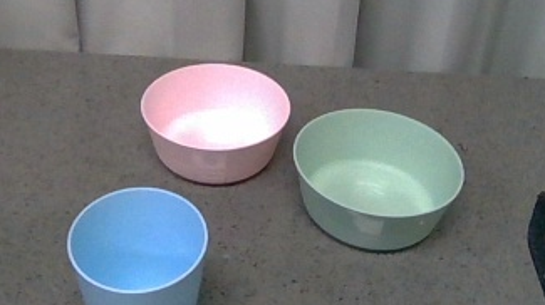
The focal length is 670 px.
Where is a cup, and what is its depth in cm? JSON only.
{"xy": [140, 240], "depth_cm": 41.0}
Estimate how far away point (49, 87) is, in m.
0.650
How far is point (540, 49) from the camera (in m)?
0.685
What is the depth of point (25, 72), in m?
0.676
